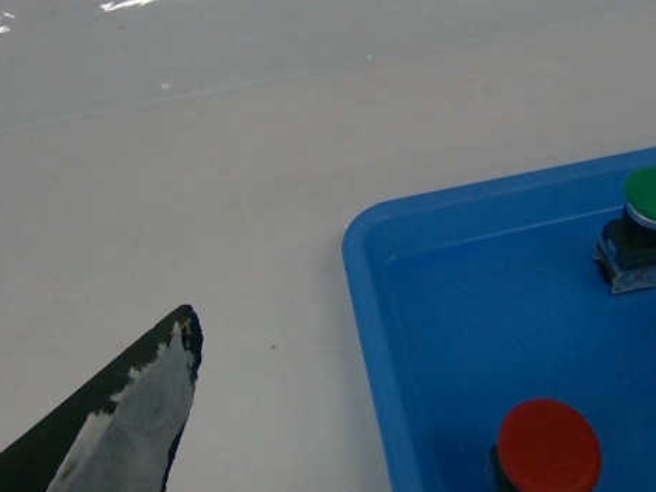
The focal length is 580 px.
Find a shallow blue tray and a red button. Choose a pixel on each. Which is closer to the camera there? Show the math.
Shallow blue tray: at (488, 311), depth: about 33.9 cm
Red button: at (549, 448), depth: about 21.3 cm
Compare the depths: 21.3 < 33.9
Closer: red button
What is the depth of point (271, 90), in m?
0.519
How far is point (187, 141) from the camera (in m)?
0.474
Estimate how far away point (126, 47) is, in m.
0.497
